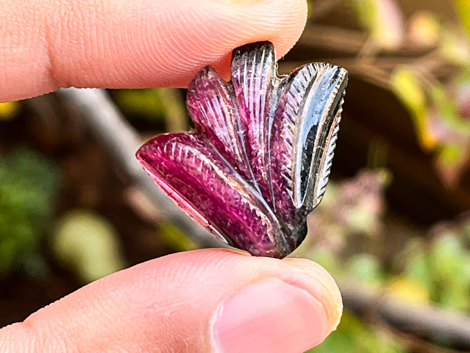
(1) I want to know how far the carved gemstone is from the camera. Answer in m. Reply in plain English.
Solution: 0.070 metres, roughly.
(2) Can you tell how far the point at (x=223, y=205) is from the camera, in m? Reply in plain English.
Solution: The depth is 0.069 metres.
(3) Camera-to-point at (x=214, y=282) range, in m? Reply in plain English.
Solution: Approximately 0.066 metres.
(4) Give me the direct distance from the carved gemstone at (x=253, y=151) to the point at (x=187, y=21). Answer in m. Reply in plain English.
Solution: Somewhere around 0.015 metres.
